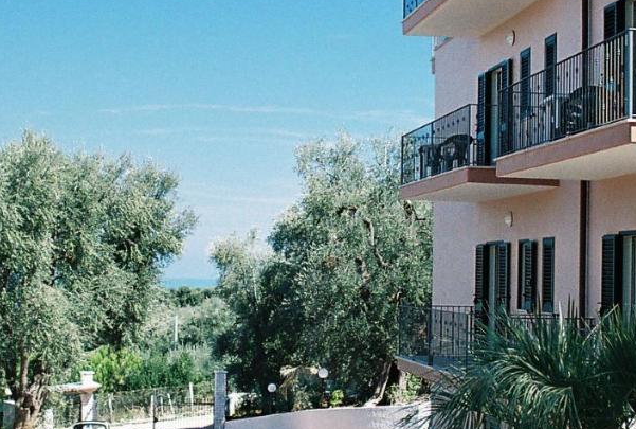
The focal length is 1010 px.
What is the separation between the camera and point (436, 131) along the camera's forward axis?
19414mm

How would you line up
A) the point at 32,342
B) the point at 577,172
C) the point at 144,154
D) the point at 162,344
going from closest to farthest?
the point at 577,172
the point at 32,342
the point at 144,154
the point at 162,344

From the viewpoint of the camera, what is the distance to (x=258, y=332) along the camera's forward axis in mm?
37683

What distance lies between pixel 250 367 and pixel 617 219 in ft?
84.5

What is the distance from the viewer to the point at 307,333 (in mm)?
29035

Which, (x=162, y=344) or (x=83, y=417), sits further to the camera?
(x=162, y=344)

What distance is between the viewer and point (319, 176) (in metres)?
30.8

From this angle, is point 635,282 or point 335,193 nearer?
point 635,282

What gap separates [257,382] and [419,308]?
666 inches

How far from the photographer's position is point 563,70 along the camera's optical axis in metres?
15.2

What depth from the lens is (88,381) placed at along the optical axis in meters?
36.5

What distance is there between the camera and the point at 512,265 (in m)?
18.0

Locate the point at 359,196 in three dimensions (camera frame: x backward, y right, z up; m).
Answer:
(-29.48, 1.18, 0.52)

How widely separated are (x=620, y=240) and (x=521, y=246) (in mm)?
3580

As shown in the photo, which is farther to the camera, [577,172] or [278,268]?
[278,268]

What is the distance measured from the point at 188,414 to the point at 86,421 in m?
9.81

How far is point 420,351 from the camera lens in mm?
22873

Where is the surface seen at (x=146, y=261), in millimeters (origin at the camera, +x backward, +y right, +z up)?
(-31475, -5406, -1469)

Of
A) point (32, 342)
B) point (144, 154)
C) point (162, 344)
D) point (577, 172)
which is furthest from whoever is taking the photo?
point (162, 344)

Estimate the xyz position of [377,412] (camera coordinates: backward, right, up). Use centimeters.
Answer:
(-2707, 156, -529)

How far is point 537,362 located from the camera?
9532 mm

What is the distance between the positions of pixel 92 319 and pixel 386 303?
8205 millimetres

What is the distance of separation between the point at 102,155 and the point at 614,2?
792 inches
